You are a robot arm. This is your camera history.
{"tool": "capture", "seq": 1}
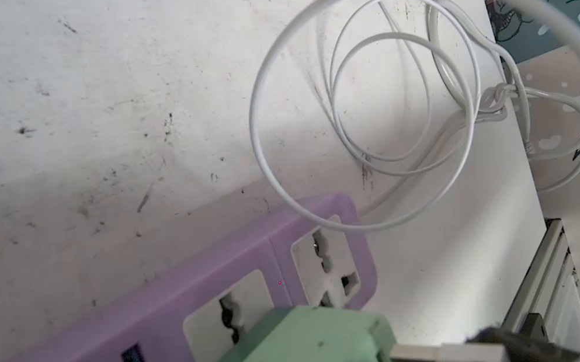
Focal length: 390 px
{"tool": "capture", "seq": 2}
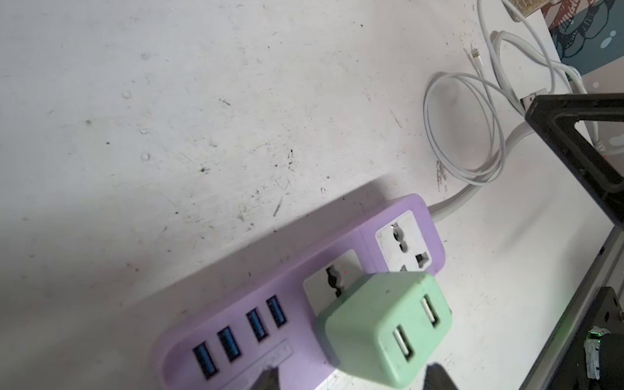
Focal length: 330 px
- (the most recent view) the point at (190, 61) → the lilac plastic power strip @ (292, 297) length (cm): 12.6
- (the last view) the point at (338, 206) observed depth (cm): 20.5
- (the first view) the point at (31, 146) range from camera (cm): 12.0
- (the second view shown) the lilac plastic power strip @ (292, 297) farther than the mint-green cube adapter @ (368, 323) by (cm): 2.9
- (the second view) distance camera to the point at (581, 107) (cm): 17.3
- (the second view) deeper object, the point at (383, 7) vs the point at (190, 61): point at (383, 7)
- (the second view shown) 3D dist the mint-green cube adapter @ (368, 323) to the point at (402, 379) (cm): 2.1
